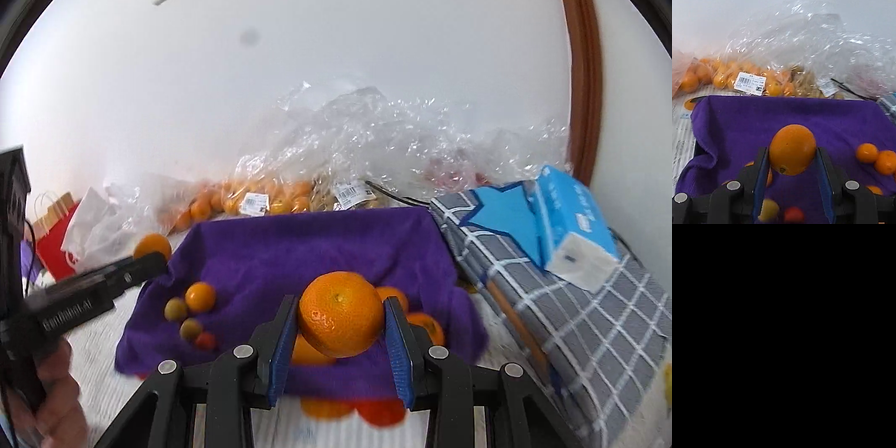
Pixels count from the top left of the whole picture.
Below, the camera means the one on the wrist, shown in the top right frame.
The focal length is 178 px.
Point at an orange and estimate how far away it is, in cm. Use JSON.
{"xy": [792, 149], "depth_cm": 10.8}
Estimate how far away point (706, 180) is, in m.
0.167
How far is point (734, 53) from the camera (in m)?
0.342
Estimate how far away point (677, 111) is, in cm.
25.9
